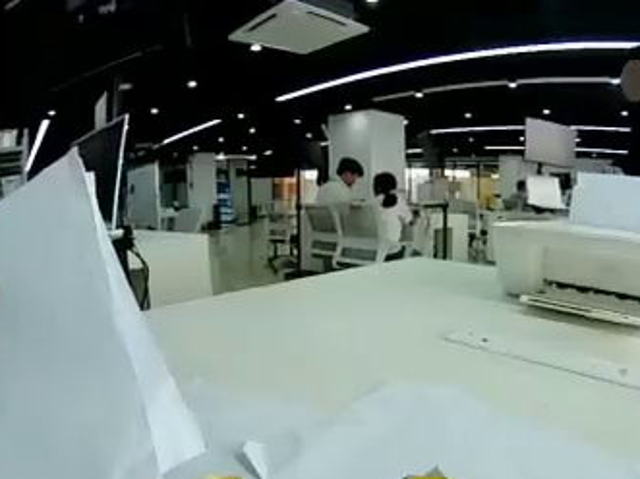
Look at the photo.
- How far does the camera sit from pixel [542, 147]?
- about 287.7 centimetres
- distance from camera to pixel [523, 406]?
- about 32.8 centimetres
- how far between pixel [422, 379] and pixel [633, 387]
- about 25.3 centimetres
- Which object, pixel [221, 223] or pixel [532, 194], has more distance to the camera?
- pixel [221, 223]
- Estimate how far from the lens pixel [422, 379] is.
- about 40.2 centimetres
